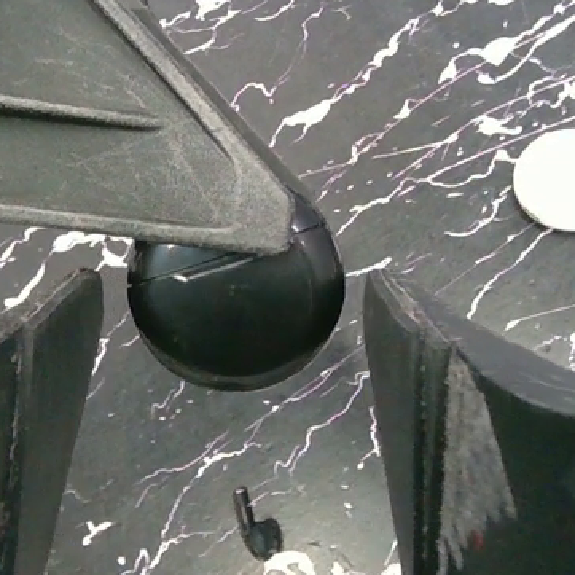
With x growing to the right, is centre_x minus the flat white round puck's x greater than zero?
No
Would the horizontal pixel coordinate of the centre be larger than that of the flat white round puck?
No
